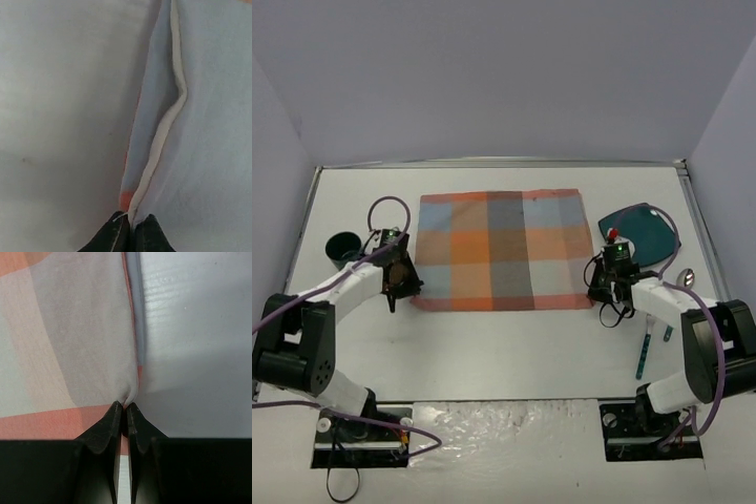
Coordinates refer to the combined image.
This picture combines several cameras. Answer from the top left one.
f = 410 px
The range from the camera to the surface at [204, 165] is 6.0 in.
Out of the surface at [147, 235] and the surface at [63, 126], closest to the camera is the surface at [147, 235].
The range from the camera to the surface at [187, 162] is 6.0 in.
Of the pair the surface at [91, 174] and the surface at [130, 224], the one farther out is the surface at [91, 174].
